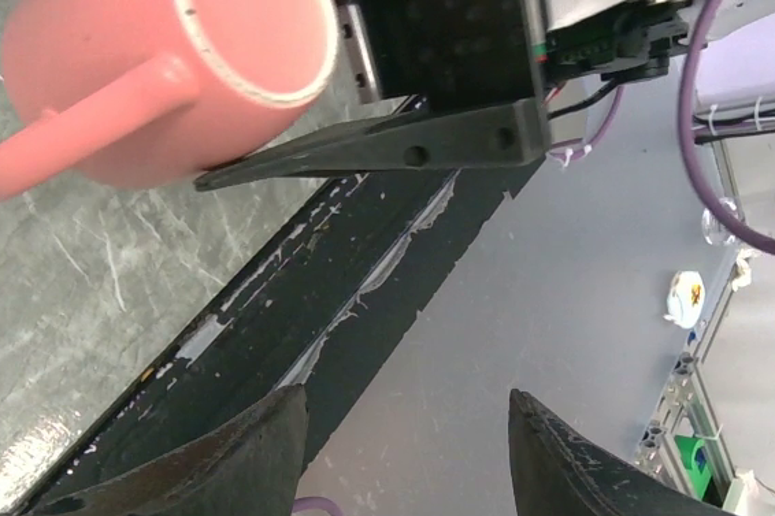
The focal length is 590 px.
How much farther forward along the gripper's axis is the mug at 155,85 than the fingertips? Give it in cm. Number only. 7.4
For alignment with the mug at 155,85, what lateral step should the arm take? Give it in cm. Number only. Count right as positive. -7.0
